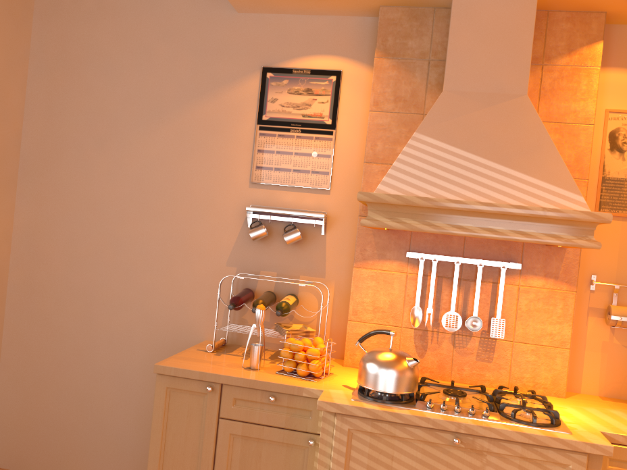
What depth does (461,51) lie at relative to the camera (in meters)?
2.53

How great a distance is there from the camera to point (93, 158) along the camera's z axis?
10.7ft

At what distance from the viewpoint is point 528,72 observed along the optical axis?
2485mm

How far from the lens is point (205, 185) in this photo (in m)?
3.14

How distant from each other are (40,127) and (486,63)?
7.82ft

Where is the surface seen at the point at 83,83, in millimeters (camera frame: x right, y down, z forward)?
(-1265, -834, 3273)

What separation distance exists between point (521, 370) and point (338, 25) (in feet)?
6.17

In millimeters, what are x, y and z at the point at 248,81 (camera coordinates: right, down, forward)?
(-339, -799, 3108)

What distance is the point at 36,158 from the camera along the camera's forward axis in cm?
332

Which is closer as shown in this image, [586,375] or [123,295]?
[586,375]

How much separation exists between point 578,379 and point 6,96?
10.6ft

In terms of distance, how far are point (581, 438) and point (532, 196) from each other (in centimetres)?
88

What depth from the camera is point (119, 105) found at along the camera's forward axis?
3.24m

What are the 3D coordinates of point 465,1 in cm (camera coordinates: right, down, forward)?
(64, -98, 253)

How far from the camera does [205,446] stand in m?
2.50

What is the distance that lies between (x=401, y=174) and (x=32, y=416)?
247 cm

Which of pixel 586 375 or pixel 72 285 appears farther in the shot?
pixel 72 285

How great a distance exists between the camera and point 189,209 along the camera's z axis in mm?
3159

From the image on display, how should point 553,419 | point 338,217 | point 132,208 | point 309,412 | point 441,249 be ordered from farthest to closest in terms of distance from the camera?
point 132,208 > point 338,217 > point 441,249 > point 309,412 > point 553,419

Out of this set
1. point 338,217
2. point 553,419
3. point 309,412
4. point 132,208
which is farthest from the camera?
point 132,208

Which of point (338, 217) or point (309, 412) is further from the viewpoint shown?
point (338, 217)

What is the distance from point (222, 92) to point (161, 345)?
54.3 inches

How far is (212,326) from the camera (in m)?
3.13
